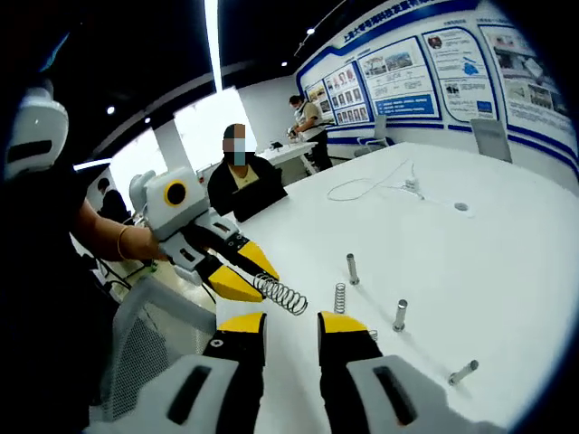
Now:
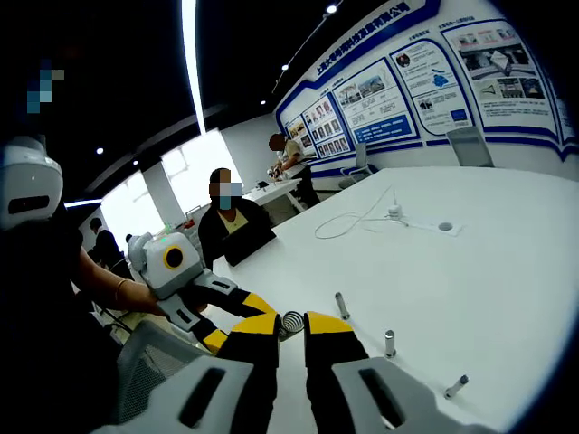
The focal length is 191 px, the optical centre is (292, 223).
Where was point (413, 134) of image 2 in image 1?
[436, 115]
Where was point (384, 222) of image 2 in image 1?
[400, 192]
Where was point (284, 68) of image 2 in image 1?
[309, 32]
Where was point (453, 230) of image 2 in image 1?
[469, 211]
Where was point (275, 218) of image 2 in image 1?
[286, 179]
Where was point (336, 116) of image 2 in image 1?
[359, 85]
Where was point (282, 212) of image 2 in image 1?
[295, 175]
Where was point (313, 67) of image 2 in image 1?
[340, 34]
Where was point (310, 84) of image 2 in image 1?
[335, 50]
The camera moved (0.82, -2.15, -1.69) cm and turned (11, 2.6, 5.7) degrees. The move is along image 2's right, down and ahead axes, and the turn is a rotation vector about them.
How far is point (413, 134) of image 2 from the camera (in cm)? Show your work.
Same point in image 1: (436, 115)
Lens distortion: too large to triangulate
Depth by eye ≈ 177.2 cm
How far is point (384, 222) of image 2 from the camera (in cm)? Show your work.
Same point in image 1: (400, 192)
Lens distortion: too large to triangulate
Depth by eye ≈ 53.2 cm
